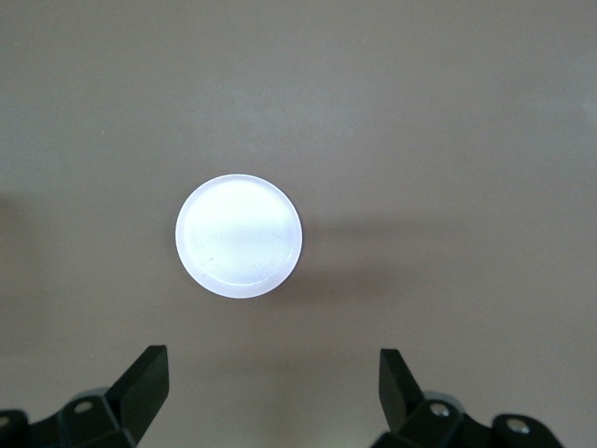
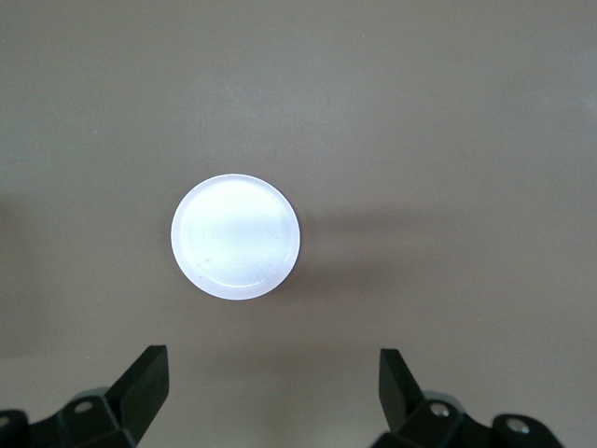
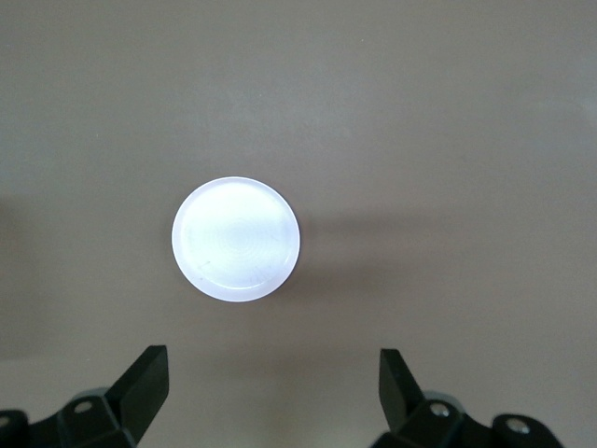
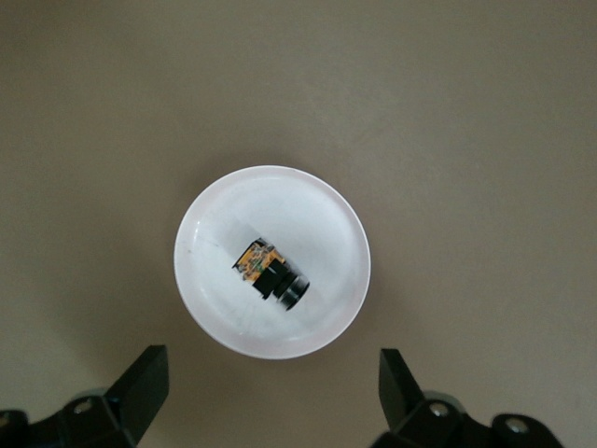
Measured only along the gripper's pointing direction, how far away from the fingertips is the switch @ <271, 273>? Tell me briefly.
Looks like 16.0 cm.

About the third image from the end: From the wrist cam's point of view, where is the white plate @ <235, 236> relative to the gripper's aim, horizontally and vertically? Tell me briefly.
8.2 cm to the left and 0.1 cm up should do it.

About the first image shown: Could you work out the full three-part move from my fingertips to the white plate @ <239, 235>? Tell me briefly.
Approximately 7.8 cm to the left, 0.1 cm up and 38.1 cm forward.

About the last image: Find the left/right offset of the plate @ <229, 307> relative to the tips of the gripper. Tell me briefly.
I'd say 5.8 cm to the left.

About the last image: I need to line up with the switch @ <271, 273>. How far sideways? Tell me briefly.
I'd say 1.4 cm to the left.

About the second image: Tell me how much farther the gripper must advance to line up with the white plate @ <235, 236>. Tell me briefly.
Approximately 37.1 cm.

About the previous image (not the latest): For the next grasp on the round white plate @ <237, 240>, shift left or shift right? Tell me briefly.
From what I can see, left.

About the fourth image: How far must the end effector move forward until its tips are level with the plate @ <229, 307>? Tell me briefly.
Close to 19.4 cm.

